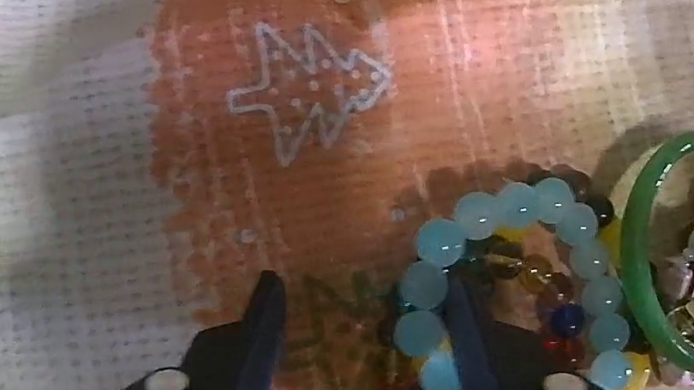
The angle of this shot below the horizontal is 80°.
